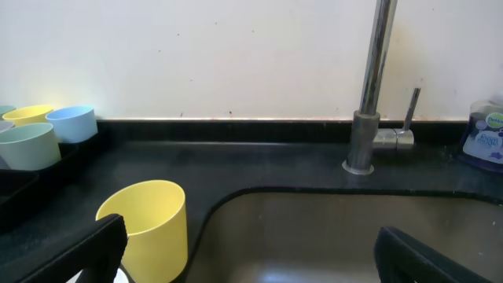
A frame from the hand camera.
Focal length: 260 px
With respect to the gripper, is the yellow cup seen at 158,251 located on the left or on the right?
For the yellow cup seen at 158,251, it's left.
Along the approach axis only, how far from the fingertips to the black tray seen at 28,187 (mm)? A rough figure will do.
144 millimeters in the pointing direction.
Give me the side offset to the black tray, measured from the fingertips. (in mm) A rough figure will do.
About 282 millimeters to the left, I think.
Work out how far the gripper fingertips are from the faucet. (in mm) A rough figure will do.
roughly 294 millimeters
Please report the left/right offset of the soap bottle from the gripper. (in mm) A rough figure will do.
It's 304 millimeters to the right.
